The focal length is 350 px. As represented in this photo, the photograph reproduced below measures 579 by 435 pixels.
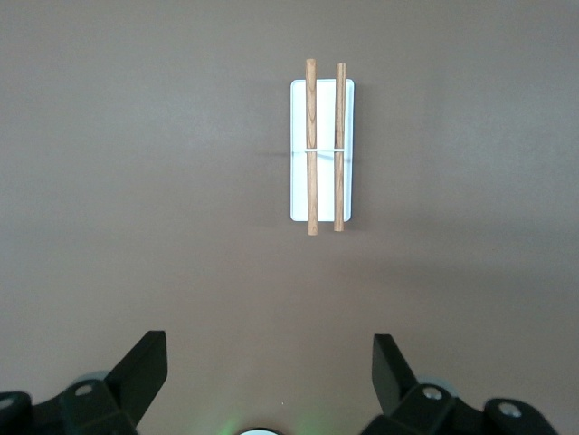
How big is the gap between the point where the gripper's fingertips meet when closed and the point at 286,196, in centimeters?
47.8

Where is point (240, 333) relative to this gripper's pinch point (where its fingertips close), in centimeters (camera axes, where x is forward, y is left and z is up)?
(51.4, 9.1, -15.4)

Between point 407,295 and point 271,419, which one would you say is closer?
point 407,295

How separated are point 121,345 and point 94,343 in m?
0.057

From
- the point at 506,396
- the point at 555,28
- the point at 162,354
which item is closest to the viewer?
the point at 162,354

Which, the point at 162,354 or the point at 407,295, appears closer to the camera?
the point at 162,354

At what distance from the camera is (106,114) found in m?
0.626

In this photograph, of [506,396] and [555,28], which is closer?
[555,28]

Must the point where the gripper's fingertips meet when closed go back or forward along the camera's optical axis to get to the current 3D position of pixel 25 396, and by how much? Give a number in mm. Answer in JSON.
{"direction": "back", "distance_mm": 47}

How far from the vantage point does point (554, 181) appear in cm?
59.6

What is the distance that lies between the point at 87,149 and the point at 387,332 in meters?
0.651

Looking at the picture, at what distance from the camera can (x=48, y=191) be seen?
2.152 feet

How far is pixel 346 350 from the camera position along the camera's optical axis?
0.669m

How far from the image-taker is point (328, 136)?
1.975ft

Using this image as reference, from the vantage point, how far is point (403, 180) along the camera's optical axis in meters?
0.612

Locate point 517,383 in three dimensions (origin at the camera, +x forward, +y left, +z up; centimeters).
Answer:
(65.6, -42.6, -30.6)

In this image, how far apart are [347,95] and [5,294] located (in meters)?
0.762

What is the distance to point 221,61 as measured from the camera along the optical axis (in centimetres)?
60.0

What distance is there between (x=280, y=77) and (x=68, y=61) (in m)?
0.378

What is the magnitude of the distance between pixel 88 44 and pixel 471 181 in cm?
71.1

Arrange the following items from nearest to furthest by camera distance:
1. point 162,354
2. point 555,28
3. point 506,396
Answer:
point 162,354 → point 555,28 → point 506,396

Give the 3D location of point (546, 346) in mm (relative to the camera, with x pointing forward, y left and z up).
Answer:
(642, -470, -231)

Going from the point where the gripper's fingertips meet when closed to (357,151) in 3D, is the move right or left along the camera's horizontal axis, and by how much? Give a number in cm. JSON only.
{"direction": "right", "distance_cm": 12.4}

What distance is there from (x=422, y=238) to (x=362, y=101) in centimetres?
26.2

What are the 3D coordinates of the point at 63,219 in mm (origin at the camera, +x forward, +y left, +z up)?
(663, 436, 3)

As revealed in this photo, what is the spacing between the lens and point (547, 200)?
0.601 m

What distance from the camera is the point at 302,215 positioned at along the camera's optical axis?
0.628 m
